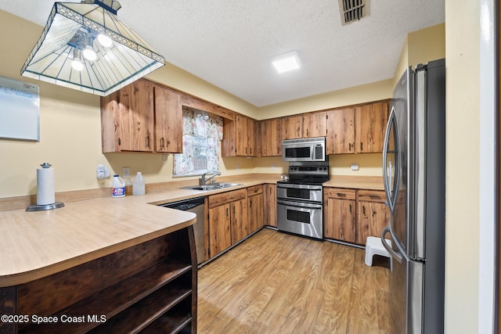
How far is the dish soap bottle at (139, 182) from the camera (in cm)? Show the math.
Edge pixels: (139, 171), (138, 195)
Real size ≈ 26.5 cm
Apparent size = √((139 - 138)² + (195 - 171)²) = 24 px
Focal length ≈ 180 px
Depth = focal length × real size / apparent size = 180 × 26.5 / 24 = 198.8 cm
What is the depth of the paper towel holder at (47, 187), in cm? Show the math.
Edge pixels: (45, 162), (45, 210)
Real size ≈ 36.7 cm
Apparent size = 210 - 162 = 48 px
Depth = focal length × real size / apparent size = 180 × 36.7 / 48 = 137.6 cm
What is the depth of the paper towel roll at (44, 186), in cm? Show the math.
Edge pixels: (45, 168), (46, 205)
Real size ≈ 28.4 cm
Apparent size = √((46 - 45)² + (205 - 168)²) = 37 px
Depth = focal length × real size / apparent size = 180 × 28.4 / 37 = 138.2 cm
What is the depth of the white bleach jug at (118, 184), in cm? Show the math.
Edge pixels: (118, 175), (118, 197)
Real size ≈ 23.3 cm
Apparent size = 197 - 175 = 22 px
Depth = focal length × real size / apparent size = 180 × 23.3 / 22 = 190.6 cm
